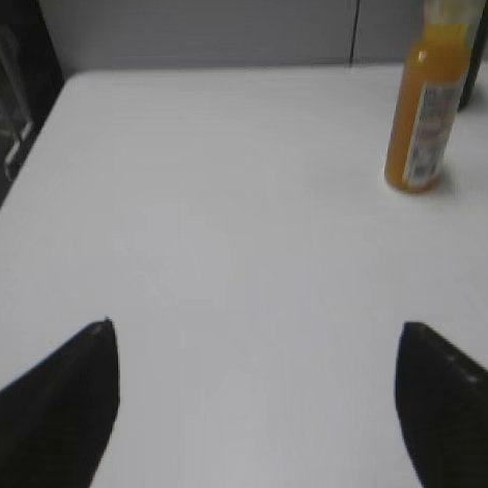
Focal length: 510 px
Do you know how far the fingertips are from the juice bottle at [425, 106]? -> 0.396 meters
